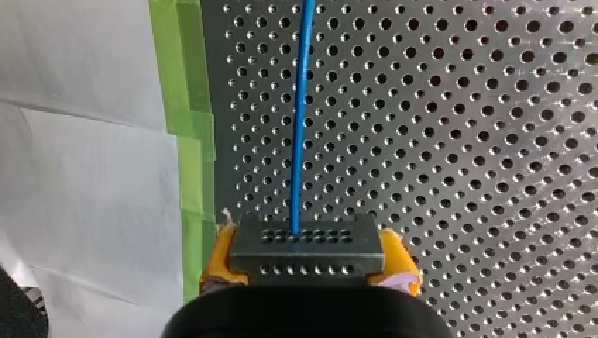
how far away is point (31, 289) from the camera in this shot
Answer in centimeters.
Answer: Roughly 63.7 centimeters.
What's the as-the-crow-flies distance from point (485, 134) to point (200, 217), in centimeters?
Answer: I get 28.3 centimeters.
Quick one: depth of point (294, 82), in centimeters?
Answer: Point (294, 82) sits about 35.9 centimeters away.
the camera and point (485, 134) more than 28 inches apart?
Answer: No
